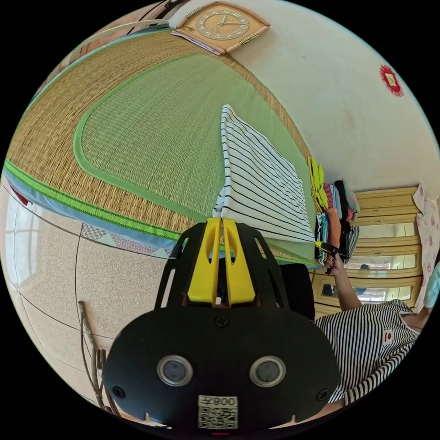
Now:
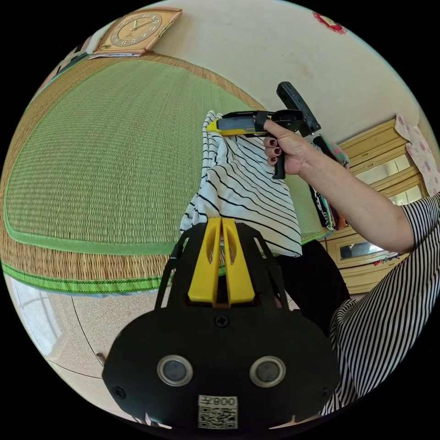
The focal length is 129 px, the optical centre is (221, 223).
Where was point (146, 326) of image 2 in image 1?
on the gripper
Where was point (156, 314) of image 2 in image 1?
on the gripper
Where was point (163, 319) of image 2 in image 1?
on the gripper
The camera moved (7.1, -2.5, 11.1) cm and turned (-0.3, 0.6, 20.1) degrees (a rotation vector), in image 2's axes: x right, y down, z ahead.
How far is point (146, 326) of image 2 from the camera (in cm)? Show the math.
Match in image 1: it moves with the camera, so can't triangulate
Depth by eye ≈ 4.1 cm
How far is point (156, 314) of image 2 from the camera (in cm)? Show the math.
Match in image 1: it moves with the camera, so can't triangulate
Depth by eye ≈ 4.7 cm
